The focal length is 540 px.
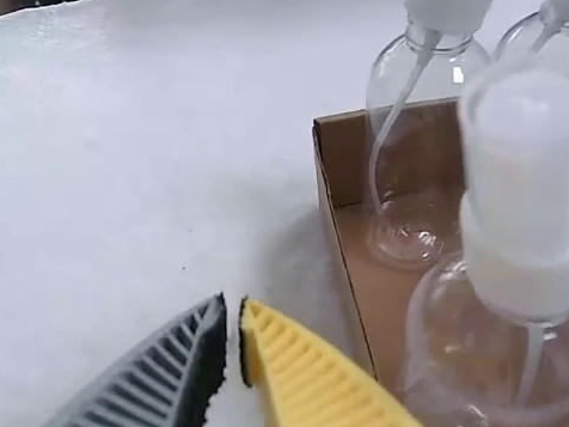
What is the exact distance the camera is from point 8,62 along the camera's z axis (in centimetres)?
36.2

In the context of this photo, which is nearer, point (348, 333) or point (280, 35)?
point (348, 333)

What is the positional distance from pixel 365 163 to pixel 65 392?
0.153m

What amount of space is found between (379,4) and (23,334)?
300 millimetres

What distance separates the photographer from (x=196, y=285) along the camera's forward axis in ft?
0.767

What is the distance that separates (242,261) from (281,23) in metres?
0.198

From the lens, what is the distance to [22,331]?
0.739 ft

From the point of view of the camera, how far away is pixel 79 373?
0.211m

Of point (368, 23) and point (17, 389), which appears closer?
point (17, 389)

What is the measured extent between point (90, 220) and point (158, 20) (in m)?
0.185

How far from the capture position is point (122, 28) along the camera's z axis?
380mm

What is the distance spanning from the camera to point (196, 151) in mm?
290

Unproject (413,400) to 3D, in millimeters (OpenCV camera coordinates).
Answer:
(46, 67, 197)

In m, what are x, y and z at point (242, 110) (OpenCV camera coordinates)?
(-0.025, -0.060, 0.309)

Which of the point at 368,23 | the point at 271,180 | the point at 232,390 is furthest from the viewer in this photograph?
the point at 368,23

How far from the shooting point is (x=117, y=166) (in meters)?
0.287

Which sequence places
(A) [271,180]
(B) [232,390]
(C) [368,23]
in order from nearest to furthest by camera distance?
(B) [232,390] → (A) [271,180] → (C) [368,23]

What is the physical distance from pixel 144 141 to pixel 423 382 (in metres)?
0.192

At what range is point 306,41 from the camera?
1.149ft

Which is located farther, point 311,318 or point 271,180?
point 271,180

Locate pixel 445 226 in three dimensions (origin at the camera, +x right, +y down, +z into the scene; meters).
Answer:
(0.070, 0.006, 0.239)

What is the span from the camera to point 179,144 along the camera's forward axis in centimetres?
29.5

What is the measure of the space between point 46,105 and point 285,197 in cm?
17.2
